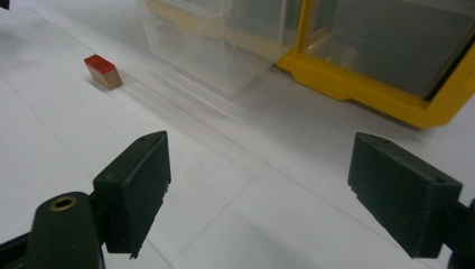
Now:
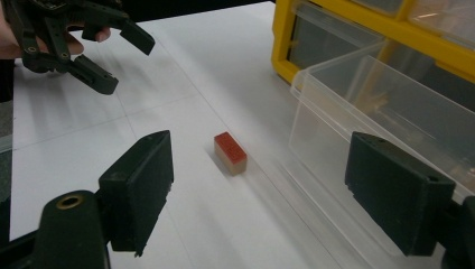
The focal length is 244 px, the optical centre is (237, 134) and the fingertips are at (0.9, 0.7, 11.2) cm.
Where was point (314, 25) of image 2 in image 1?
out of view
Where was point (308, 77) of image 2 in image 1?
out of view
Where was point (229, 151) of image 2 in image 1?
[98, 66]
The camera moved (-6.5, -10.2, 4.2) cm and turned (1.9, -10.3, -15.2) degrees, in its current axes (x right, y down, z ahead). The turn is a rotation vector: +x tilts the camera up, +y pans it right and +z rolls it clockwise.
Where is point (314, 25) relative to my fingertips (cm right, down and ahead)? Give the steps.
Match in image 1: out of view, so can't triangulate
Depth ~ 27.3 cm
Right of the camera = (x - centre x) * depth / focal length = (314 - 237) * 27.3 / 244 = 8.6 cm
Down from the camera = (y - centre y) * depth / focal length = (25 - 134) * 27.3 / 244 = -12.2 cm
Offset = (right, down, depth) - fingertips = (8.6, -12.2, 27.3) - (0.9, 0.7, 11.2) = (7.7, -12.9, 16.1) cm
Is that point where the fingertips would close? no
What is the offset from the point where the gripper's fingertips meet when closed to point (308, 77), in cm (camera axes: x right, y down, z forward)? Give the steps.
Match in image 1: out of view, so can't triangulate
Depth ~ 16.3 cm
Right of the camera = (x - centre x) * depth / focal length = (308 - 237) * 16.3 / 244 = 4.7 cm
Down from the camera = (y - centre y) * depth / focal length = (77 - 134) * 16.3 / 244 = -3.8 cm
Offset = (right, down, depth) - fingertips = (4.7, -3.8, 16.3) - (0.9, 0.7, 11.2) = (3.8, -4.5, 5.1) cm
Is that point where the fingertips would close? no
